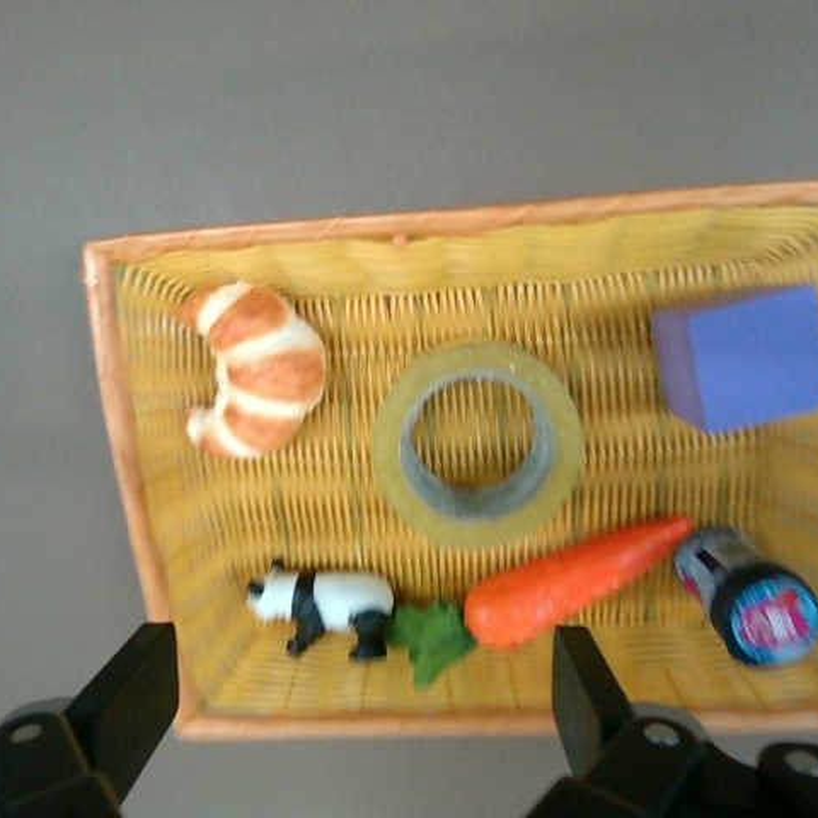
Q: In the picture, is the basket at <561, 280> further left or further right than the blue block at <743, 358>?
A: left
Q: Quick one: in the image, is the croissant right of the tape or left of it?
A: left
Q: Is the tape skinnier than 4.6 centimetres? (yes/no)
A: no
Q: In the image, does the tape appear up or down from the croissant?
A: down
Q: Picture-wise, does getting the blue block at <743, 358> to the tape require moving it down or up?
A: down
